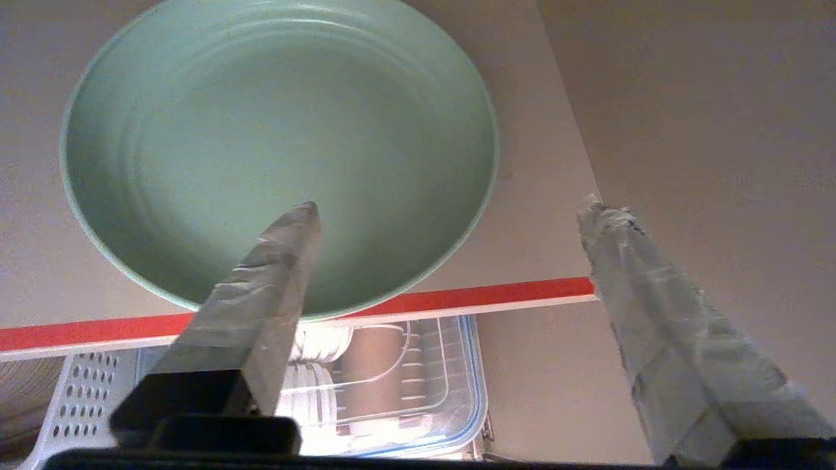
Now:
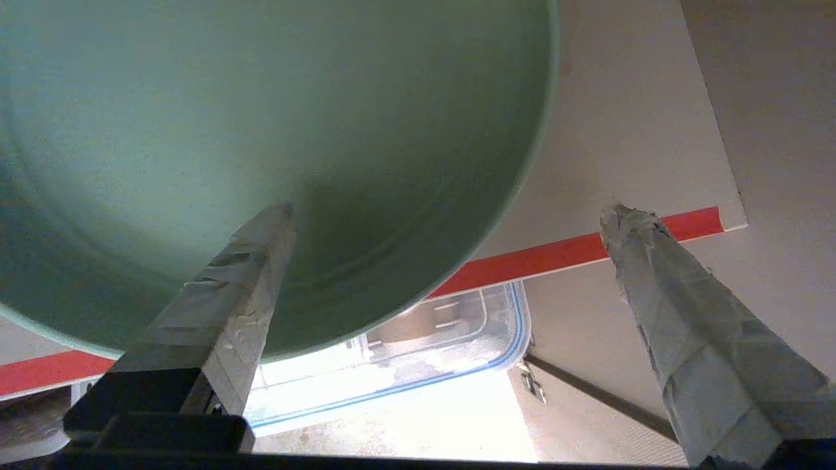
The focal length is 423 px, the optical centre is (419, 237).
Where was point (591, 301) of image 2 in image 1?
[538, 378]
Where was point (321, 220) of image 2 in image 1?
[333, 250]
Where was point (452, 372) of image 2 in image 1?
[411, 444]
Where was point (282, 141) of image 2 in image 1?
[314, 196]
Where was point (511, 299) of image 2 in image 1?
[471, 381]
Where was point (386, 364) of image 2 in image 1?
[349, 430]
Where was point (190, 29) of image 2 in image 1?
[264, 120]
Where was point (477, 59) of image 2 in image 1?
[453, 160]
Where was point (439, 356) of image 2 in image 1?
[401, 426]
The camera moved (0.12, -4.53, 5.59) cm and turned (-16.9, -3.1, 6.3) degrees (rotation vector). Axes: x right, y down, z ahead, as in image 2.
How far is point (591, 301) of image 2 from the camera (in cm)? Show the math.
In image 1: (538, 378)
Lens distortion: small
Corrected for the turn = (538, 378) rotated by (16.9, 3.1, -6.3) degrees = (565, 235)
Disparity in y = 235 - 301 = -66 px
Pixels from centre = 235 - 237 = -2 px
Depth = (focal length * move down - pixels from centre * move ahead) / disparity = (423 * (-4.53) - (-2) * 5.59) / (-66) = (-1916.19 - (-11.18)) / (-66) = -1905.01 / (-66) = 28.9 cm
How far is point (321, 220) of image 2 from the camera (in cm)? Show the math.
In image 1: (333, 250)
Lens distortion: small
Corrected for the turn = (333, 250) rotated by (16.9, 3.1, -6.3) degrees = (349, 132)
Disparity in y = 132 - 220 = -88 px
Pixels from centre = 132 - 237 = -105 px
Depth = (focal length * move down - pixels from centre * move ahead) / disparity = (423 * (-4.53) - (-105) * 5.59) / (-88) = (-1916.19 - (-586.95)) / (-88) = -1329.24 / (-88) = 15.1 cm
